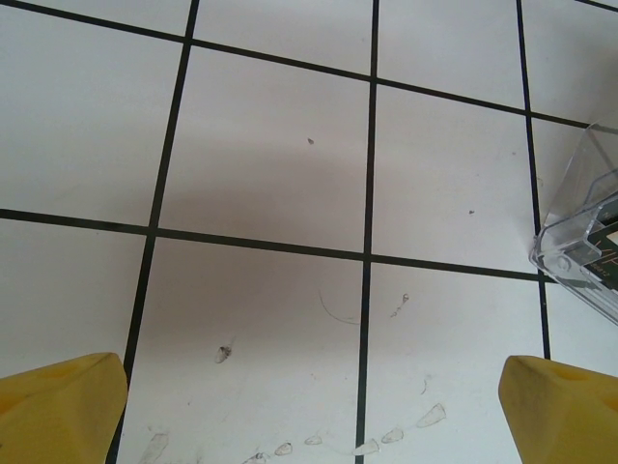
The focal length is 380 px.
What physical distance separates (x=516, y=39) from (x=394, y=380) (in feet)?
0.734

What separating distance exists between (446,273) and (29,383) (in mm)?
173

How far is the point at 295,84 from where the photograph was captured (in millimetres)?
200

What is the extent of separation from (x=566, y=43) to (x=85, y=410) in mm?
323

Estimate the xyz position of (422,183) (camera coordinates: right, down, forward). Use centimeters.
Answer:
(6.1, -2.7, 20.2)

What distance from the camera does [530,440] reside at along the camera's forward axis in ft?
0.264

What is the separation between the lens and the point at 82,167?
16.7 centimetres

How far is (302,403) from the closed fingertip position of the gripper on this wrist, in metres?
0.080

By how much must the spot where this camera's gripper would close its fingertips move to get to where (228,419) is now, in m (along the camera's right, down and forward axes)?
(-0.034, 0.042, 0.063)

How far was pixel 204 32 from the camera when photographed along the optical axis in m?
0.195

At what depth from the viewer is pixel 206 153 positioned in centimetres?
18.1

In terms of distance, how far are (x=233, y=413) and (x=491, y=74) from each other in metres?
0.234

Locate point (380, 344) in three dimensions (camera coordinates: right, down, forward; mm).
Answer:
(34, 51, 177)

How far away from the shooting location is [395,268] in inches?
7.39

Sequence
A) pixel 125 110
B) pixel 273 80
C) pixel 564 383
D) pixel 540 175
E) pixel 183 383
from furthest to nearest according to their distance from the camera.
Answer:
pixel 540 175 > pixel 273 80 > pixel 125 110 > pixel 183 383 > pixel 564 383

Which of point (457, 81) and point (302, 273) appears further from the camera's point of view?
point (457, 81)

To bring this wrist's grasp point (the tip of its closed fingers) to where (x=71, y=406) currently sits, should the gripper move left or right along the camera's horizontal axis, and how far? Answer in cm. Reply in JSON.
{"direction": "left", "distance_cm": 4.8}

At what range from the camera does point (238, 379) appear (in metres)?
0.161

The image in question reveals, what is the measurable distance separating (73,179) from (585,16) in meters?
0.333

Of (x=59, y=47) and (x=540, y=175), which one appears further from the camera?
(x=540, y=175)

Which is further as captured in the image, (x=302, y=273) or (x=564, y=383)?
(x=302, y=273)

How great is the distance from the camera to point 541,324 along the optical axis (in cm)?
19.8

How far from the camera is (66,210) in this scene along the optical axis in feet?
0.530

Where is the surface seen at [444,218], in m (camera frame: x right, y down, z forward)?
(0.072, -0.008, 0.200)

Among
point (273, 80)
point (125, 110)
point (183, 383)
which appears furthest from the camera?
point (273, 80)

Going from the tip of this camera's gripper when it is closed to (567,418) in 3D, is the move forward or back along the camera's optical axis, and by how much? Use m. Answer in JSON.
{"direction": "back", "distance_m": 0.023}

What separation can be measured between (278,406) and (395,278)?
79mm
